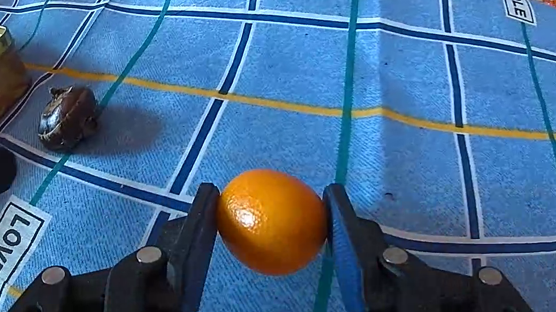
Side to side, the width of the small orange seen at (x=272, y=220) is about 1.5 in.
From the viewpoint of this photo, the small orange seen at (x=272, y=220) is 3.8 in away.
